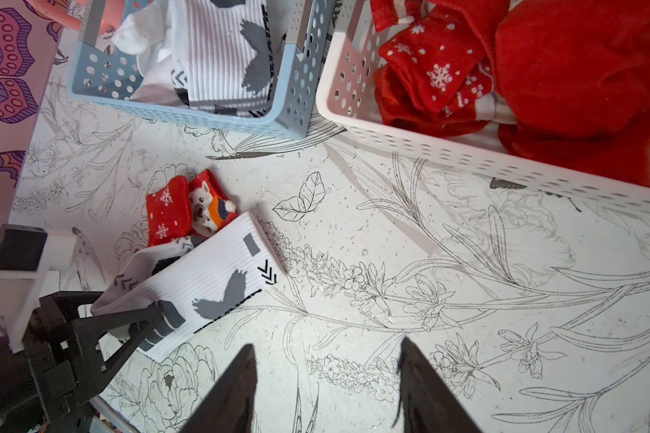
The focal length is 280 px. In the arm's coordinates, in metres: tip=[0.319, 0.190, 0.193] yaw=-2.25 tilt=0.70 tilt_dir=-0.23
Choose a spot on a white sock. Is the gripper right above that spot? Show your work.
White sock: at (216, 276)
Spot straight below the gripper: (394, 289)
Gap right in the picture ≈ -0.189 m
Gap up in the picture ≈ 0.005 m
Picture right, in the arm's axes = (cos(yaw), sin(yaw)) = (cos(-2.25), sin(-2.25)) = (-0.628, -0.778)
Picture up, in the arm's axes = (-sin(yaw), cos(yaw)) = (0.778, -0.628)
Move = gap right × picture right + gap up × picture up = -0.189 × (-0.628, -0.778) + 0.005 × (0.778, -0.628) = (0.123, 0.144) m
Target = tip + move = (0.319, 0.190) + (0.123, 0.144) = (0.442, 0.334) m
Distance to move = √(0.123² + 0.144²) = 0.189 m
Lined up (within 0.02 m)? 0.189 ≥ 0.02, so no
